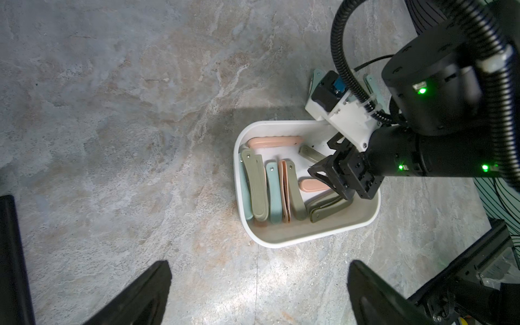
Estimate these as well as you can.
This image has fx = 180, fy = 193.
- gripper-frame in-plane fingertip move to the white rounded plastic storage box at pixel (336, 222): 13.4 cm to the right and 12.9 cm down
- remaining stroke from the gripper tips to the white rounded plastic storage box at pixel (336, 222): 16.9 cm
